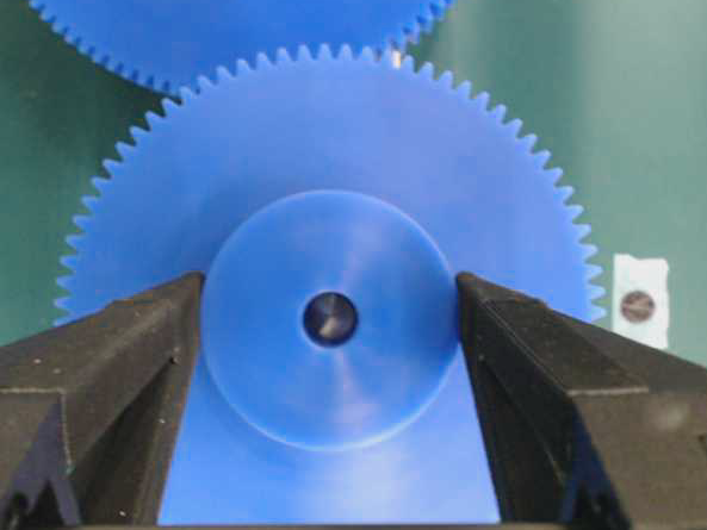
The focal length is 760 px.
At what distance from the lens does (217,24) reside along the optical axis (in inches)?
6.89

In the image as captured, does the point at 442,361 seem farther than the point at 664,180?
No

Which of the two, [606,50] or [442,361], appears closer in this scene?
[442,361]

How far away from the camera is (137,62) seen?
0.176 m

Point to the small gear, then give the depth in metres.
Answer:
(339,138), 0.159 metres

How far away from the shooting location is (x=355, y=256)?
151 mm

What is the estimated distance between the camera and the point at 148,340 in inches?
4.64

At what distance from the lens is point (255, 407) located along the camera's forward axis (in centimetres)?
15.4

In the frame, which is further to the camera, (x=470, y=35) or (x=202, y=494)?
(x=470, y=35)

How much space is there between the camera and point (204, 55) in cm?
17.6

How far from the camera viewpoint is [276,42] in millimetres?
175

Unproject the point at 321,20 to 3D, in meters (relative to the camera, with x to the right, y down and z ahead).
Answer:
(-0.007, -0.057, 0.176)

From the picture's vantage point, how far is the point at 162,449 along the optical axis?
0.433 ft

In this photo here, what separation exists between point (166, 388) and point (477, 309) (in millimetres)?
57

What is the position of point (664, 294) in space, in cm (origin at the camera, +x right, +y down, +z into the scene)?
(9.5, 0.9, 23.1)

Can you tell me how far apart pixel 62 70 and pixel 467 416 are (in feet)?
0.531

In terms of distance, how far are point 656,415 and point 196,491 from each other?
10.8 centimetres

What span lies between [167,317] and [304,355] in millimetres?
34
